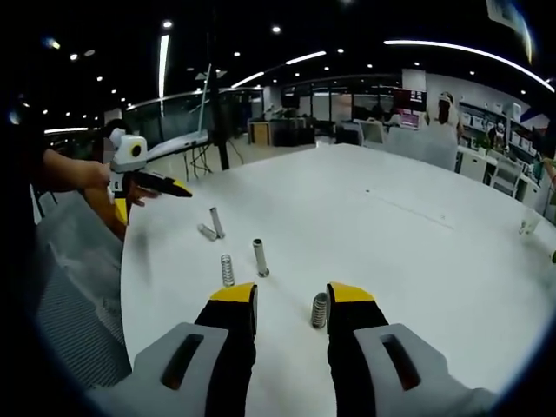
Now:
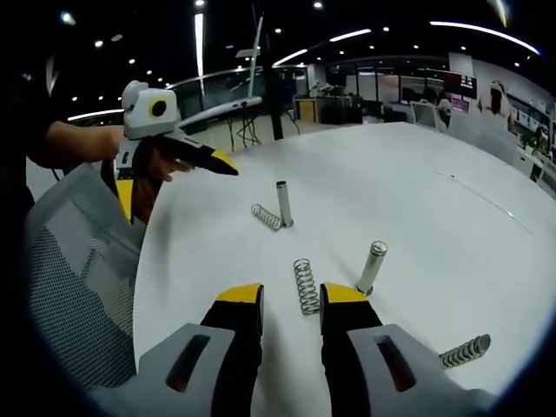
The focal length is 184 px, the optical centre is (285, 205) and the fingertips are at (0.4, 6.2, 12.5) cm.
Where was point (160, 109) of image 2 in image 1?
[136, 151]
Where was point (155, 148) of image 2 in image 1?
[132, 180]
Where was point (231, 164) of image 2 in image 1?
[187, 190]
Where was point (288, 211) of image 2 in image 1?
[220, 228]
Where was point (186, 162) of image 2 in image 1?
[154, 189]
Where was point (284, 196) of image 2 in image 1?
[216, 218]
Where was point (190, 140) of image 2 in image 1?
[157, 173]
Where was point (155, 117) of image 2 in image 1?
[134, 157]
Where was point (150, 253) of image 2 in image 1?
[132, 261]
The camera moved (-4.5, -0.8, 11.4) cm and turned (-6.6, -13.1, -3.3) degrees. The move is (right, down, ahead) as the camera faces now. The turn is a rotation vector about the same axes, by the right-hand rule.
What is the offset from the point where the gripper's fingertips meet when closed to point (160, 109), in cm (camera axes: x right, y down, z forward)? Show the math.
Match in image 1: (136, 151)
Lens distortion: too large to triangulate
Depth ≈ 17.3 cm
Right of the camera ≈ -16.1 cm
Down from the camera ≈ -12.4 cm
From the fingertips = (right, down, depth) − fingertips = (-16.1, -12.4, 17.3) − (0.4, 6.2, 12.5) = (-16.5, -18.6, 4.8) cm
Is that point where the fingertips would close? no
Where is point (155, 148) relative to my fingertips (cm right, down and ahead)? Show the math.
Match in image 1: (132, 180)
Lens distortion: too large to triangulate
Depth ≈ 21.2 cm
Right of the camera ≈ -18.9 cm
Down from the camera ≈ -8.3 cm
From the fingertips = (right, down, depth) − fingertips = (-18.9, -8.3, 21.2) − (0.4, 6.2, 12.5) = (-19.3, -14.5, 8.7) cm
Is that point where the fingertips would close? no
